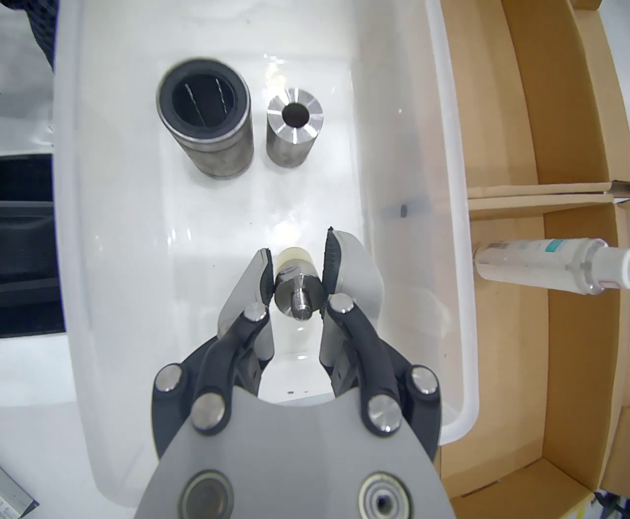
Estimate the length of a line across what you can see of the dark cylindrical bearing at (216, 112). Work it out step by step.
Real size ≈ 5.0 cm
Endpoints: (178, 142), (248, 88)
Size in pixels = √((248 − 178)² + (142 − 88)²) = 88 px
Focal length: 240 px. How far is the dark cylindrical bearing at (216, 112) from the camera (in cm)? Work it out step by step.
Depth = focal length × real size / size in pixels = 240 × 5.0 / 88 = 13.6 cm
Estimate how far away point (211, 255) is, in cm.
19.5
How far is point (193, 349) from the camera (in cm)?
19.1
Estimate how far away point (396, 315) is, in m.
0.186
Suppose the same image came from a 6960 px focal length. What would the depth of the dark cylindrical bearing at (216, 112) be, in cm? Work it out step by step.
Depth = focal length × real size / size in pixels = 6960 × 5.0 / 88 = 395.5 cm
